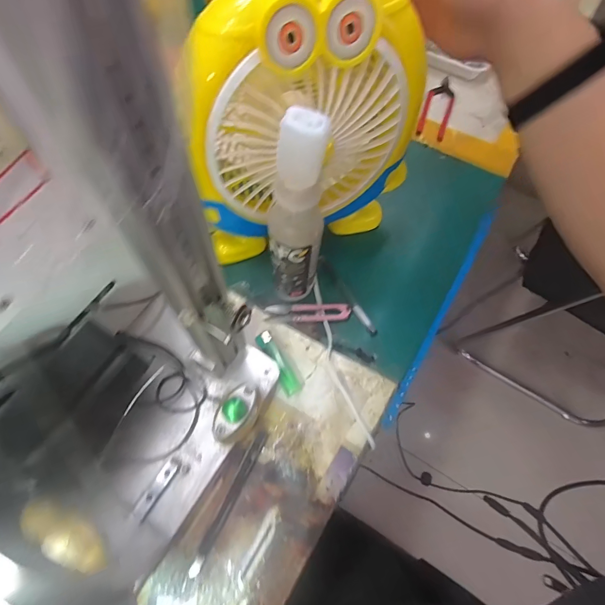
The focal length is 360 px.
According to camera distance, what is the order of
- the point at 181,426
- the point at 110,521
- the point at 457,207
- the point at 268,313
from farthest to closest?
the point at 457,207 → the point at 268,313 → the point at 181,426 → the point at 110,521

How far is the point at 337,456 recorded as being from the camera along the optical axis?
1.188 ft

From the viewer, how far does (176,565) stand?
1.030 ft

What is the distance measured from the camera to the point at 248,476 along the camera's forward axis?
1.159ft

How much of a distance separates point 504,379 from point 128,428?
1.157 metres

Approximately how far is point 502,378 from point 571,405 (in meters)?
0.186

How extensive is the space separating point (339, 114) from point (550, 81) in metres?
0.168

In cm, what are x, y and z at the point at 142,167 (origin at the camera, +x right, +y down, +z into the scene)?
(-6.2, -5.2, 13.7)

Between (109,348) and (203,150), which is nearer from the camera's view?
(109,348)

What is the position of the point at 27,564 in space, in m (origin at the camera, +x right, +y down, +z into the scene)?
(-0.132, 0.126, 0.157)

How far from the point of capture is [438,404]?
1.062 meters

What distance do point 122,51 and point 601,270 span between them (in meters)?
0.368

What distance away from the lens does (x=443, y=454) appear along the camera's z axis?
1034 millimetres

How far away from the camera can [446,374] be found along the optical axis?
1115 millimetres

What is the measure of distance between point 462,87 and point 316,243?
1.524ft

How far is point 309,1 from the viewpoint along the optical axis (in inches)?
9.97

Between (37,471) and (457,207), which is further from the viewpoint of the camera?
(457,207)

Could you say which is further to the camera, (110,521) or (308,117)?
(110,521)

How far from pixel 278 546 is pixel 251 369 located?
171 millimetres

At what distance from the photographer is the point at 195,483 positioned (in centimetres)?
33.1

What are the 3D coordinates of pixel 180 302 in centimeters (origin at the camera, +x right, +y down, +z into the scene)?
(-7.7, 0.0, 22.0)

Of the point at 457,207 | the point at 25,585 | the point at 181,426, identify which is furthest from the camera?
the point at 457,207

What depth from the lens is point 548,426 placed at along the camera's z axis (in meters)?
1.097
